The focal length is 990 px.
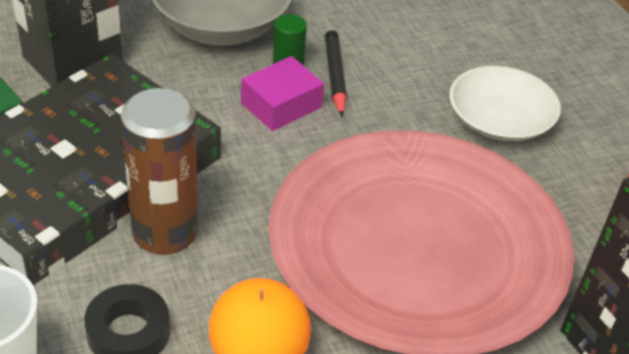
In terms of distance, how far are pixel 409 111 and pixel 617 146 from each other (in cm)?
19.0

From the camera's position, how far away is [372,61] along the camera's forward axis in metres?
0.980

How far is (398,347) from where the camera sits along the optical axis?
0.711 metres

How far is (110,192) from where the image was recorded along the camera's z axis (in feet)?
2.554

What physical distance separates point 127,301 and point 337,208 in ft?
0.647

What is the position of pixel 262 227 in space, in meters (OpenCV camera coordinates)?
(-0.043, 0.041, 0.812)

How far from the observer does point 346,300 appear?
751mm

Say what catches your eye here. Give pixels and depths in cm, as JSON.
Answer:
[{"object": "block", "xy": [281, 93], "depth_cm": 89.0}, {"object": "plate", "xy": [421, 243], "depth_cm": 80.6}]

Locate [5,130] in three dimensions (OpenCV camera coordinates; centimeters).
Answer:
(-25.9, -3.9, 82.1)

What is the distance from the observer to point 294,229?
793 mm

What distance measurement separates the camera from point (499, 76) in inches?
37.41

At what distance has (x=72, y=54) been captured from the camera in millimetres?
893

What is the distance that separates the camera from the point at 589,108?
3.118ft

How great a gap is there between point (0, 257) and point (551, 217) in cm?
44.4

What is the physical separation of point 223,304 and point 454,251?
216mm
